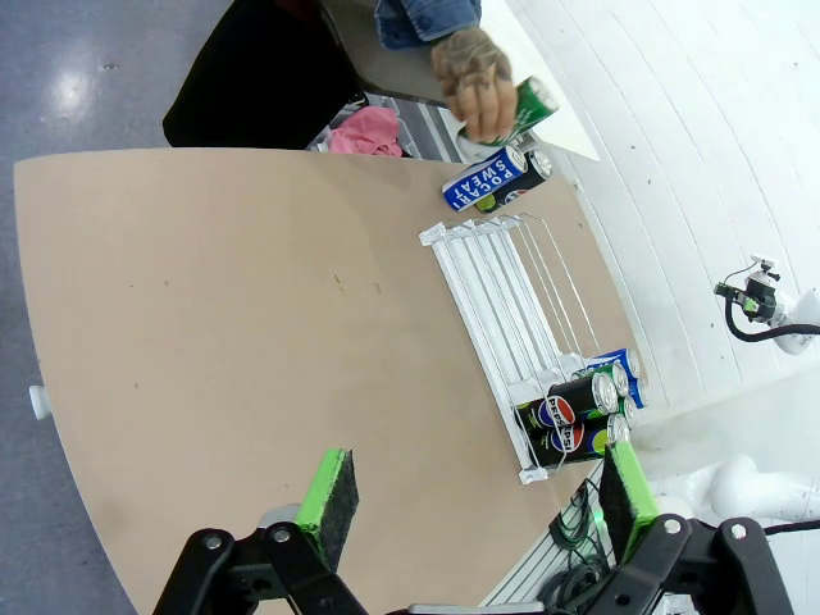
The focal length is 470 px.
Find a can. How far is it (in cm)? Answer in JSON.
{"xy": [479, 180], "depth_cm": 66.4}
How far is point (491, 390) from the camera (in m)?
0.627
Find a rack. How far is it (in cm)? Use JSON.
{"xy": [531, 332], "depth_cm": 73.8}
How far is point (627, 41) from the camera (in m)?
1.731
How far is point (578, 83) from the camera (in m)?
1.938
